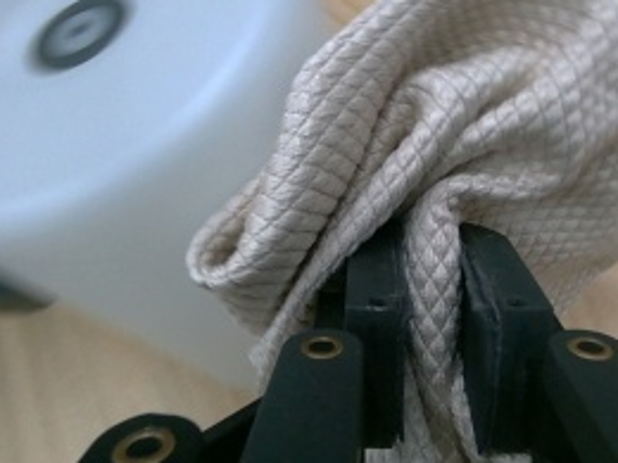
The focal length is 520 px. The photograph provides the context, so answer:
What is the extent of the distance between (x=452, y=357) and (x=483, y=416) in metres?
0.011

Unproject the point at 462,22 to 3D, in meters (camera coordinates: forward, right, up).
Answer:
(0.082, 0.025, 0.034)

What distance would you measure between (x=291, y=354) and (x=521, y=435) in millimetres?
36

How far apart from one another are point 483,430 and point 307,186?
0.152 feet

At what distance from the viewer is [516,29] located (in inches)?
3.19

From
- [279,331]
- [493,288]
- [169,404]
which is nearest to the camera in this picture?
[493,288]

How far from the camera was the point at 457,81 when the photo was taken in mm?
81

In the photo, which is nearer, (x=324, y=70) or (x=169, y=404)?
(x=324, y=70)

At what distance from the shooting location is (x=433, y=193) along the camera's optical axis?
0.282ft

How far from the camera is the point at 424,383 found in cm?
8.0

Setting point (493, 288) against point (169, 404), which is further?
point (169, 404)

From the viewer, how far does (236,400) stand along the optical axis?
18.1 cm

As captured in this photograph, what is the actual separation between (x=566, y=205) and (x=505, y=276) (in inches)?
0.96

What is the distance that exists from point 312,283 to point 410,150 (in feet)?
0.095

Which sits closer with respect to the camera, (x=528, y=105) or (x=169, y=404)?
(x=528, y=105)

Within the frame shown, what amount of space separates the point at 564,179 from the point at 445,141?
2.2cm

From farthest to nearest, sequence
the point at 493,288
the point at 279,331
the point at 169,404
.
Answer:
the point at 169,404, the point at 279,331, the point at 493,288

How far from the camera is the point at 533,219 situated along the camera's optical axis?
3.53 inches

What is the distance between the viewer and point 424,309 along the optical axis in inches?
3.21

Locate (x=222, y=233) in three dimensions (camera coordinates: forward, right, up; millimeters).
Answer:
(89, -14, 0)

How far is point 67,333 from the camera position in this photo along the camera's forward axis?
22.4cm

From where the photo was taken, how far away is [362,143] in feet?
0.279

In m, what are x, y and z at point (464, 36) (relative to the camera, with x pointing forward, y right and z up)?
(0.083, 0.026, 0.032)
